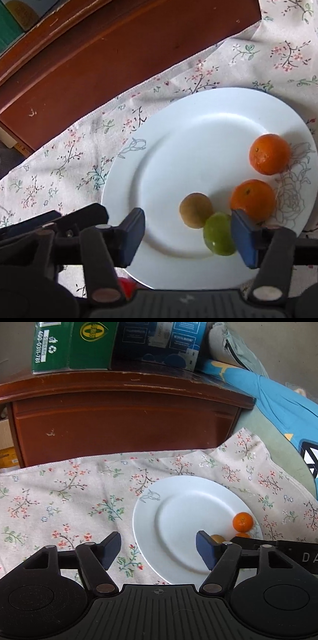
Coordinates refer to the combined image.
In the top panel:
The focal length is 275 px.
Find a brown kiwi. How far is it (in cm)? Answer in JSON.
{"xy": [196, 209], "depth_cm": 20.4}
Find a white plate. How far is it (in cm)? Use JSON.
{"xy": [175, 145], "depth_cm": 28.2}
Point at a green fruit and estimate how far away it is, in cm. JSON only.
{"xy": [218, 233], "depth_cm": 17.7}
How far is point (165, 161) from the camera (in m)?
0.274
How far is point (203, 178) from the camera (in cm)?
24.4
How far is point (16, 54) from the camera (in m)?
0.275
